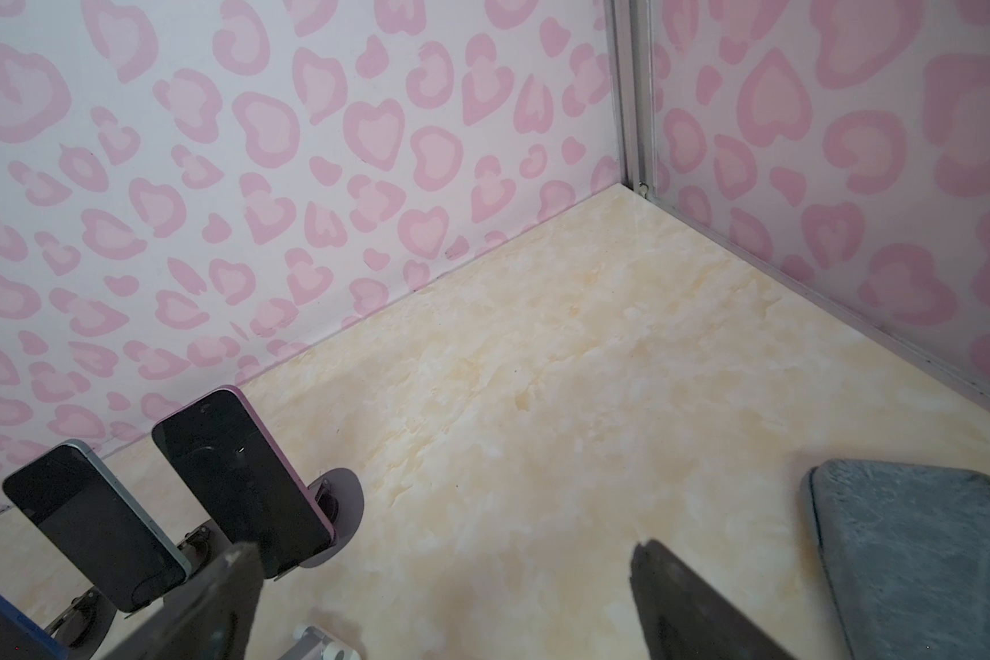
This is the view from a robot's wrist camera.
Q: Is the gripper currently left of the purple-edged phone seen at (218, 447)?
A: No.
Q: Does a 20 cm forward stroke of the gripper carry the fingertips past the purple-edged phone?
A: Yes.
